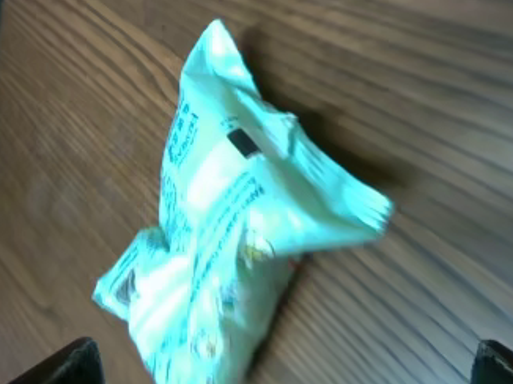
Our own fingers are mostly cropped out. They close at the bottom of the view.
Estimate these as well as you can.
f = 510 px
Prompt: Are my fingertips within 80 mm of the green packet?
a: Yes
b: No
Response: a

